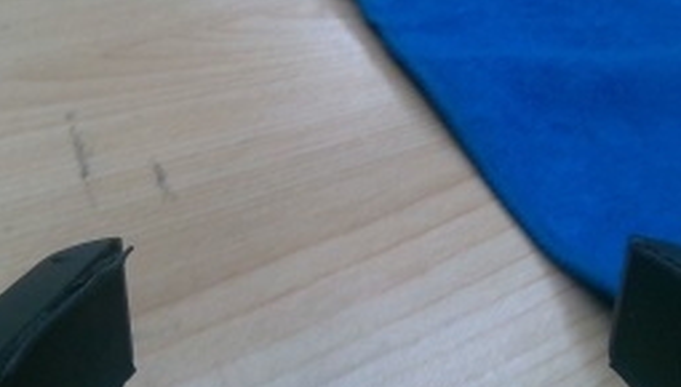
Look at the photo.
the cloth near (674, 73) compared to the surface at (94, 249), nearer	The surface at (94, 249)
the cloth near (674, 73) distance from the surface at (599, 236)	8.7 cm
the surface at (599, 236) depth estimate	17.4 cm
the surface at (612, 20) depth (from camera)	24.2 cm
the surface at (100, 284) z distance from camera	8.2 cm
viewer distance to the surface at (228, 22)	22.4 cm
more distant: the surface at (49, 14) or the surface at (359, 340)	The surface at (49, 14)
